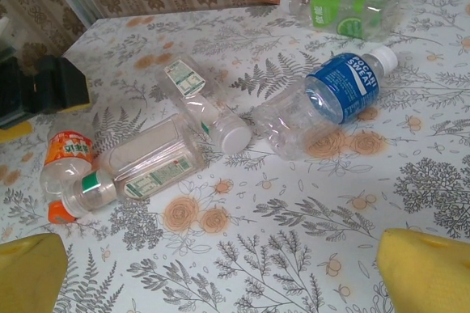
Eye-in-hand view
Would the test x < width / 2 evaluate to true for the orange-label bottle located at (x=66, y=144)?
yes

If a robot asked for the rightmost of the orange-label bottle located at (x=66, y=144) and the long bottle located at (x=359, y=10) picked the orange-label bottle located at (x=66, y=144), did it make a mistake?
yes

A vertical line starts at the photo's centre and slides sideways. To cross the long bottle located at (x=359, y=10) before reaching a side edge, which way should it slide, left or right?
right

